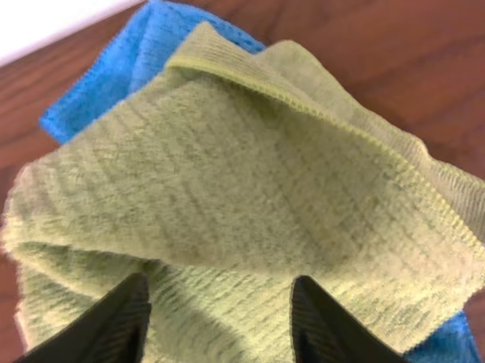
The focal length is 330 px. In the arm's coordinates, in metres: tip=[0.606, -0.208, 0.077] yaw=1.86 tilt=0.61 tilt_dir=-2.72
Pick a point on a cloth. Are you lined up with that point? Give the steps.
Cloth: at (218, 86)
Going straight down, the gripper lands at: (227, 282)
Gap right in the picture: about -0.005 m
Gap up in the picture: about 0.083 m
Picture right, in the arm's axes = (cos(yaw), sin(yaw)) = (cos(1.86), sin(1.86)) = (-0.285, 0.958)
Picture up, in the arm's axes = (-sin(yaw), cos(yaw)) = (-0.958, -0.285)
Move = gap right * picture right + gap up * picture up = -0.005 * (-0.285, 0.958) + 0.083 * (-0.958, -0.285) = (-0.078, -0.028) m
Target = tip + move = (0.606, -0.208) + (-0.078, -0.028) = (0.528, -0.236) m
Distance to move = sqrt((-0.078)^2 + (-0.028)^2) = 0.083 m
Lined up (within 0.02 m)? 0.083 >= 0.02, so no
